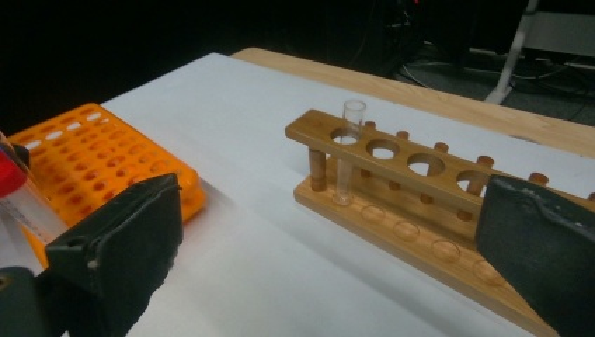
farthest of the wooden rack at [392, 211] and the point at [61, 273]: The wooden rack at [392, 211]
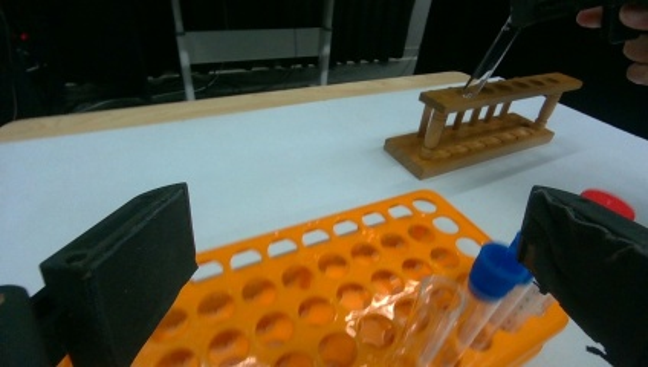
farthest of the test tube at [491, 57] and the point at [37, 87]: The point at [37, 87]
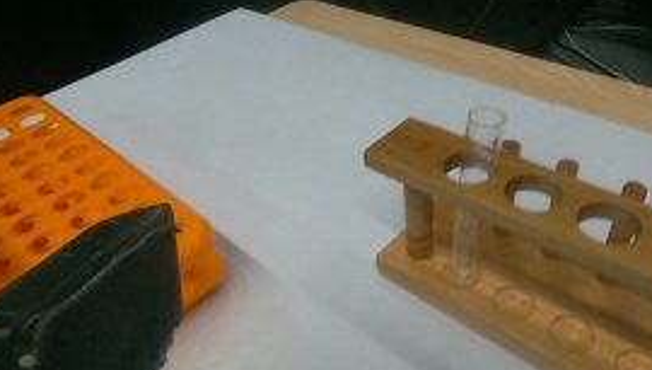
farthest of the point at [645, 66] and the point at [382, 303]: The point at [645, 66]
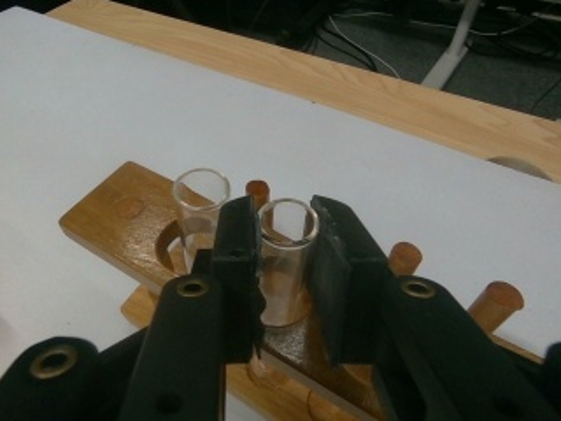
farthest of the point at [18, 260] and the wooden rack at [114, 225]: The point at [18, 260]
